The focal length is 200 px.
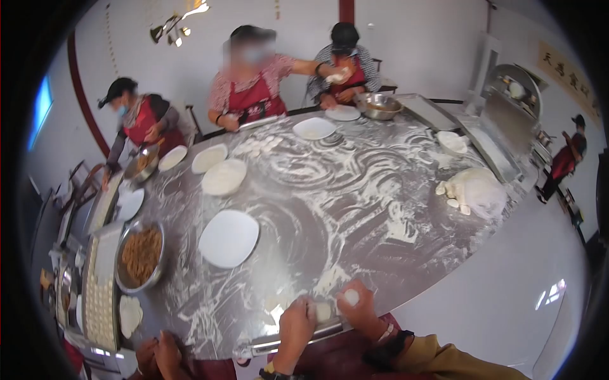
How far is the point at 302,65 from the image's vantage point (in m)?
0.812

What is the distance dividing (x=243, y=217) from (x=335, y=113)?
2.268 feet

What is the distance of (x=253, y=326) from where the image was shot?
1.214 ft

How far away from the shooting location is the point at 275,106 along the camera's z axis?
3.595ft

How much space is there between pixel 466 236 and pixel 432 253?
15.2cm

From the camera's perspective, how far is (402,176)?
2.138 feet

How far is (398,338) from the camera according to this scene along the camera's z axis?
0.275 m

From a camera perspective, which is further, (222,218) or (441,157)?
(441,157)

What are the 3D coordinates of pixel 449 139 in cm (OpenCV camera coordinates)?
(60.4, -26.2, 70.0)

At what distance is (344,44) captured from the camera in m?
0.763

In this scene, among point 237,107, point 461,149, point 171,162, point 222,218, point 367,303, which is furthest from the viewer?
point 237,107

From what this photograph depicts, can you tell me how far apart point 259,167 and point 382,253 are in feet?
1.707

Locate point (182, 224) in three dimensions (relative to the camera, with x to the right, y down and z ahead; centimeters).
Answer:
(-47.0, 9.5, 56.0)

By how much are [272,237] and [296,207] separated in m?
0.119

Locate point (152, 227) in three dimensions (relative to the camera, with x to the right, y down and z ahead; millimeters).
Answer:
(-591, 110, 513)

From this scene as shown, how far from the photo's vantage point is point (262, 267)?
1.543 ft

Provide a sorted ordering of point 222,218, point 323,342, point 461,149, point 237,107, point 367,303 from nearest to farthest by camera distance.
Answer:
point 367,303 < point 323,342 < point 222,218 < point 461,149 < point 237,107

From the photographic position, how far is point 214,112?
899 millimetres

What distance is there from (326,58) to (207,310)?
4.166 feet

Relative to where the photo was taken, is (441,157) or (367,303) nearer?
(367,303)

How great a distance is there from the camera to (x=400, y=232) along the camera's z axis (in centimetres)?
51.8

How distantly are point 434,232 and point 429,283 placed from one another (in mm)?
165

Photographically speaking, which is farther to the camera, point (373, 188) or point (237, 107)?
point (237, 107)
